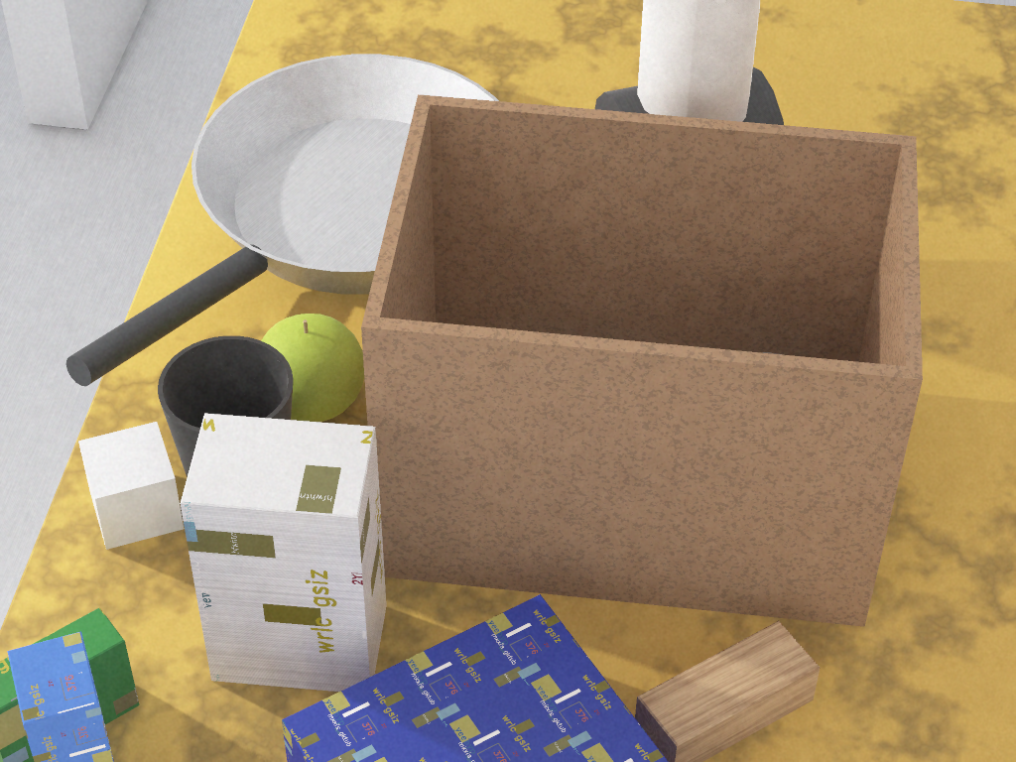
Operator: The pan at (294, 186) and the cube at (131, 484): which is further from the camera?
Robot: The pan.
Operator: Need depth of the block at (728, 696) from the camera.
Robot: Somewhere near 1.13m.
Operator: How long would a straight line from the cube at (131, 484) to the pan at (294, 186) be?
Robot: It's about 0.34m.
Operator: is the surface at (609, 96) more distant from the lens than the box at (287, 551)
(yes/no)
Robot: Yes
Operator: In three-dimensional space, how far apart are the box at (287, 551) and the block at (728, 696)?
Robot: Just about 0.27m.
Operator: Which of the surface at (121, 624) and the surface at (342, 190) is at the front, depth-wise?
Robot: Should be the surface at (121, 624).
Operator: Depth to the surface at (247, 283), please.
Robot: Estimated at 1.41m.
